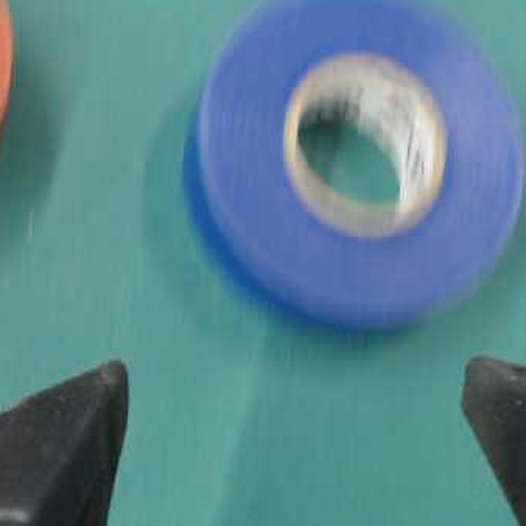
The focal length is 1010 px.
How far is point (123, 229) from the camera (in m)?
0.229
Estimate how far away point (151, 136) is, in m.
0.235
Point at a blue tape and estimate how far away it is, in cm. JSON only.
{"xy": [326, 274], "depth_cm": 21.4}
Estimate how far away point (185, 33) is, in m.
0.242
